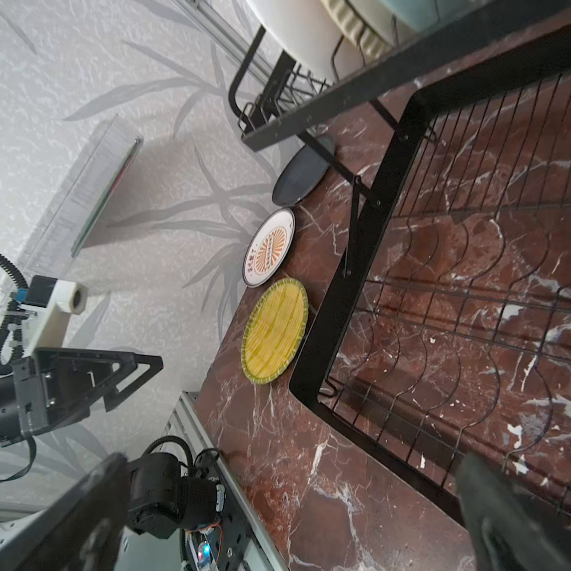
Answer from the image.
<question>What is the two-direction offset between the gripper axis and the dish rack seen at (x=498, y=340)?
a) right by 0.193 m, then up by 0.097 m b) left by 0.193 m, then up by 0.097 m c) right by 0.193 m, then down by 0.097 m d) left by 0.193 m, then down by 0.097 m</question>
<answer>c</answer>
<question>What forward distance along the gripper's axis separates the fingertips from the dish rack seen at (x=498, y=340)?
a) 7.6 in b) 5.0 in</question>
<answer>a</answer>
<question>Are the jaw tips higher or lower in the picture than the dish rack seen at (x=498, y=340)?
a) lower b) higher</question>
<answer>a</answer>
